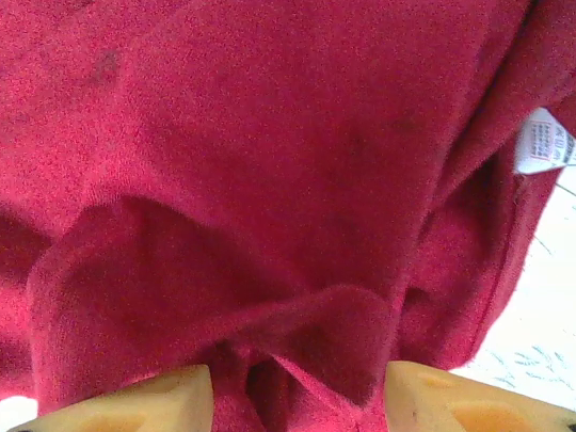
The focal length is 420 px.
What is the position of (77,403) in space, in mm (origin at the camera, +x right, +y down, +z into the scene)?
(-37, 33, 73)

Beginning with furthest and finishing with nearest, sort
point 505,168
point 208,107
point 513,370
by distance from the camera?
point 513,370
point 505,168
point 208,107

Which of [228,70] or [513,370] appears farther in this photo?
[513,370]

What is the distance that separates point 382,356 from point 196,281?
1.94 inches

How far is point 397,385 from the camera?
0.083 m

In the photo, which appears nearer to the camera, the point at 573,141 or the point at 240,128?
the point at 240,128

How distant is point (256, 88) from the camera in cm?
11.3

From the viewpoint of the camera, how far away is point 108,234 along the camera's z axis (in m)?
0.101

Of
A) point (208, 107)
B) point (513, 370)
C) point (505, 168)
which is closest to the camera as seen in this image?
point (208, 107)

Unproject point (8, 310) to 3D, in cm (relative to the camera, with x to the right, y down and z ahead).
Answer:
(-8.5, 2.9, 12.6)

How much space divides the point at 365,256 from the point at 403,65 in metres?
0.055

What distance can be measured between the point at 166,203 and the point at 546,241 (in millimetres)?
140

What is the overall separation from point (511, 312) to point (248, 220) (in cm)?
11.6

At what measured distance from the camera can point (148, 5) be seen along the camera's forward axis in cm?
12.4

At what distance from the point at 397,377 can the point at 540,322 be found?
0.363 ft

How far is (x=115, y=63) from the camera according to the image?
0.121 m

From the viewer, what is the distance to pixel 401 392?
0.081 meters

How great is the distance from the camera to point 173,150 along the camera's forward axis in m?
0.107

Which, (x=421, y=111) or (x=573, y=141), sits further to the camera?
(x=573, y=141)

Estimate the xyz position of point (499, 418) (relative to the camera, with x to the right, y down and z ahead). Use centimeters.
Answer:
(3.6, 3.5, 7.0)

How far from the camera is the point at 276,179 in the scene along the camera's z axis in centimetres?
11.6

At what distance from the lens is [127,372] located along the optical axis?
8.3cm

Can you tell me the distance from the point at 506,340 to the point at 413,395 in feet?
0.362
